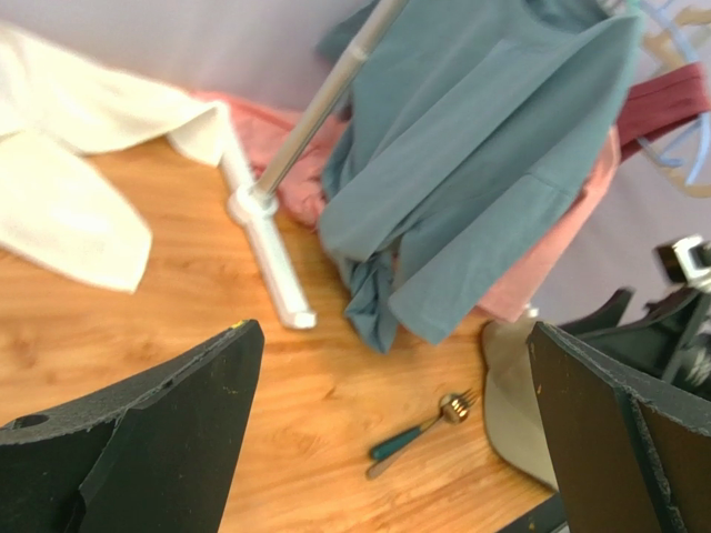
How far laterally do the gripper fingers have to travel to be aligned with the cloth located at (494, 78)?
Maybe 3.6 in to the right.
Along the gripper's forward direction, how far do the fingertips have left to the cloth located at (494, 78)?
Still 14.3 in.
